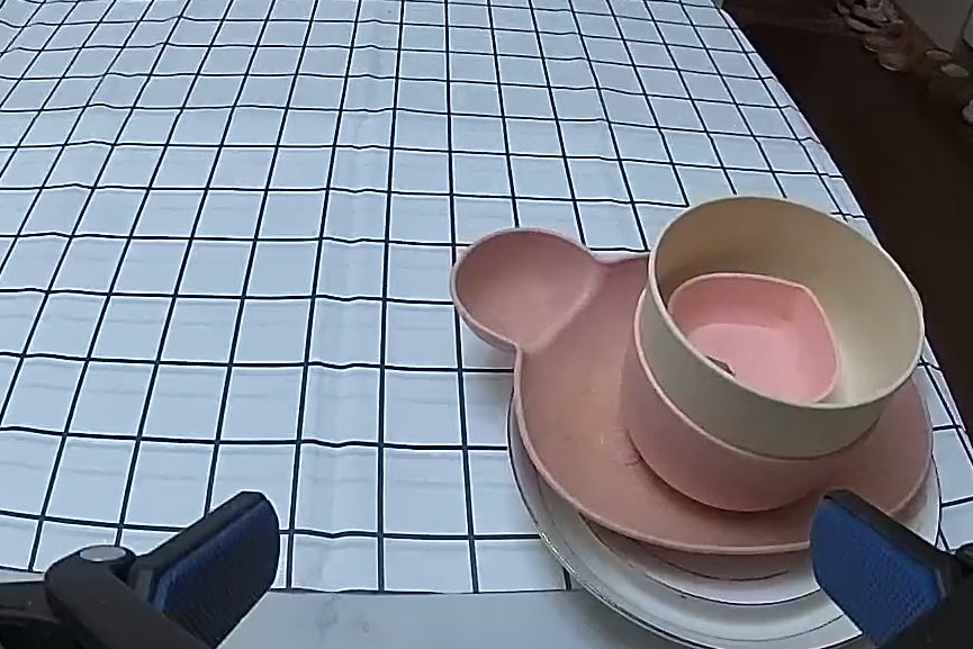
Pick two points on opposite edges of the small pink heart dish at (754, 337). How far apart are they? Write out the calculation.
Physical size ≈ 7.6 cm
Opposite edges: (676, 290), (837, 365)
Size in the image = sqrt((837 - 676)^2 + (365 - 290)^2) = 178 px
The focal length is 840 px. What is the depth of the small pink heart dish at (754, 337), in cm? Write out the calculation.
Distance = focal length * physical size / size in the image = 840 * 7.6 / 178 = 35.9 cm
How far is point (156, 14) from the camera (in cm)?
64.3
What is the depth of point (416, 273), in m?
0.462
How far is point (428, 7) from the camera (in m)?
0.707
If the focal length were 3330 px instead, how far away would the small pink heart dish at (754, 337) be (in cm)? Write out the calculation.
Distance = focal length * physical size / size in the image = 3330 * 7.6 / 178 = 142.2 cm
